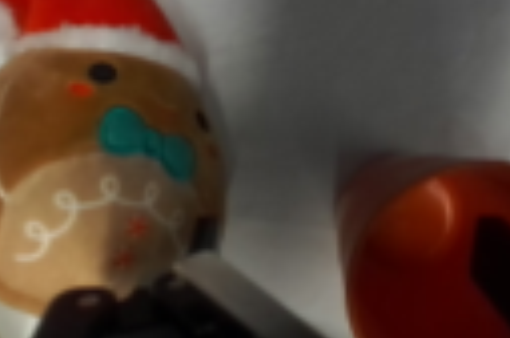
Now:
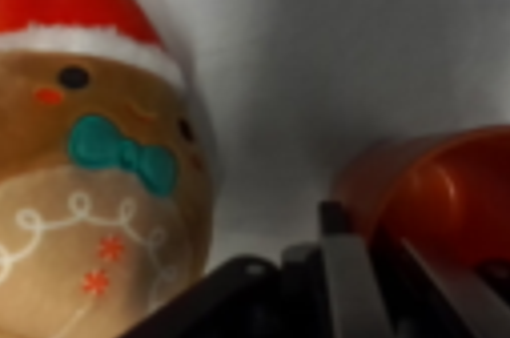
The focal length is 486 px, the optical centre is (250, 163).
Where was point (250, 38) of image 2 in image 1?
[260, 36]
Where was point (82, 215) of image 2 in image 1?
[112, 196]
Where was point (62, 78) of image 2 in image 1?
[92, 73]
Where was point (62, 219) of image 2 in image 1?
[94, 200]
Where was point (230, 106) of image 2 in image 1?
[241, 100]
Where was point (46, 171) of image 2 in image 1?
[79, 156]
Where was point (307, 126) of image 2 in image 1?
[313, 119]
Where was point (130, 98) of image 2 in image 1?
[153, 91]
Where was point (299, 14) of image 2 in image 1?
[305, 13]
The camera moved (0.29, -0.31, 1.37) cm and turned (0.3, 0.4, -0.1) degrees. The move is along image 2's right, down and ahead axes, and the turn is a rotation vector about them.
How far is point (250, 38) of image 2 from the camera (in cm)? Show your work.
In image 1: (260, 36)
Lens distortion: small
Corrected for the turn = (260, 36) rotated by (-0.3, -0.4, 0.1) degrees = (257, 39)
Disparity in x = 257 − 250 = 7 px, too small to triangulate
Estimated depth ≈ 19.4 cm
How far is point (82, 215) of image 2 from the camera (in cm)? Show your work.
In image 1: (112, 196)
Lens distortion: small
Corrected for the turn = (112, 196) rotated by (-0.3, -0.4, 0.1) degrees = (108, 198)
Disparity in x = 108 − 82 = 26 px
Pixels from centre = 108 − 250 = -142 px
Depth = (focal length × move right − pixels from centre × move ahead) ÷ disparity = (486 × 0.29 − (-142) × 1.37) ÷ 26 = (140.94 − (-194.54)) ÷ 26 = 335.48 ÷ 26 = 12.9 cm
